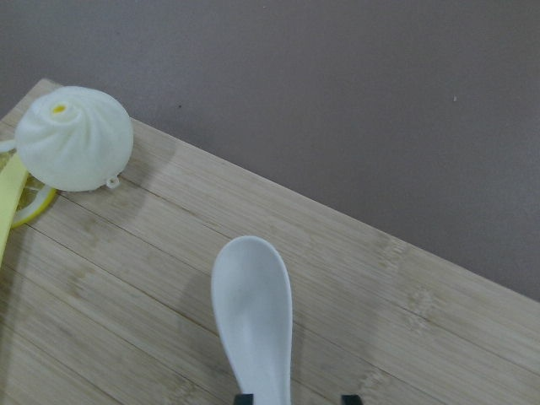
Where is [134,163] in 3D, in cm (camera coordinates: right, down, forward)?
(-7.9, -2.4, 22.9)

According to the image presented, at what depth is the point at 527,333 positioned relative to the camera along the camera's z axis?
0.18 m

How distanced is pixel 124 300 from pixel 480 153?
8.79 inches

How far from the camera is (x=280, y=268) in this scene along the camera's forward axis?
18.4cm

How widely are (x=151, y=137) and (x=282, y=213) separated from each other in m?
0.09

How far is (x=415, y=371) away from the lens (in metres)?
0.18

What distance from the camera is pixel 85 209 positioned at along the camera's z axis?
21.6cm

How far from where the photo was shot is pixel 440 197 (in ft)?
0.76

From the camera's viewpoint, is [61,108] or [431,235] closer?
[61,108]

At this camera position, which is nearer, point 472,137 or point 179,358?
point 179,358

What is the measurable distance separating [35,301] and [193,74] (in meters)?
0.17

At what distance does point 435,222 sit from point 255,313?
0.385 feet

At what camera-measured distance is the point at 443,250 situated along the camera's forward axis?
0.22 m

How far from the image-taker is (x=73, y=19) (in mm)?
306

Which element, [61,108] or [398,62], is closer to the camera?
[61,108]

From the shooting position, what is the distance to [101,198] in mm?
219

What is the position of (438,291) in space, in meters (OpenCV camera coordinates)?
(0.083, 0.043, 0.193)

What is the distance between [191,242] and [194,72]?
135 mm

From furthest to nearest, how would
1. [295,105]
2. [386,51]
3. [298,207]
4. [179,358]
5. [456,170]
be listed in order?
[386,51] > [295,105] > [456,170] > [298,207] > [179,358]

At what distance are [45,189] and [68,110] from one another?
5.0cm

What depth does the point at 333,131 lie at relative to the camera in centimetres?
25.3

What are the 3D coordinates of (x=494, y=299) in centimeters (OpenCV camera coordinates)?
(10.9, 4.6, 19.1)

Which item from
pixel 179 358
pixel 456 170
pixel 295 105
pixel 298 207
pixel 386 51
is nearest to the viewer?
pixel 179 358
